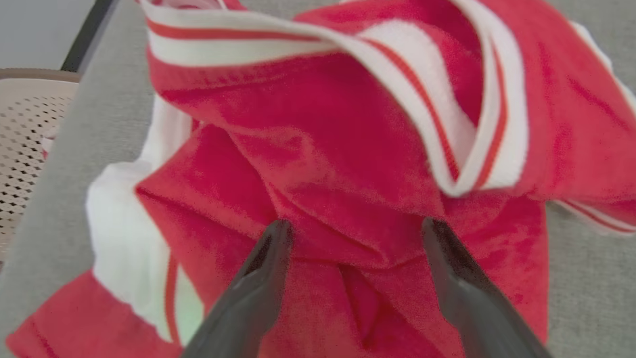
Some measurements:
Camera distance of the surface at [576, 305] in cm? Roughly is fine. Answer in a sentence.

The distance between the lens and the surface at [576, 305] is 14 centimeters.

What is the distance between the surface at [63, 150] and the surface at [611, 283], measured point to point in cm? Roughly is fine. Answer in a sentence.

Measured point to point, the surface at [63, 150] and the surface at [611, 283] are 30 centimeters apart.

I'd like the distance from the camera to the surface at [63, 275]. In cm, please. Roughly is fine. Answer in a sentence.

The surface at [63, 275] lies at roughly 19 centimeters from the camera.

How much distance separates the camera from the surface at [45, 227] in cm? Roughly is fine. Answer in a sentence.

The range from the camera to the surface at [45, 227] is 20 centimeters.

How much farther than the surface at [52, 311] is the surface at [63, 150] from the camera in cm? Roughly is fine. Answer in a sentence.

With the surface at [52, 311] set to zero depth, the surface at [63, 150] sits at 4 centimeters.

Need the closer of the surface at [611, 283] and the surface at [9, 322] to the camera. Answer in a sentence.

Comparing the surface at [611, 283] with the surface at [9, 322], the nearer to the camera is the surface at [611, 283].

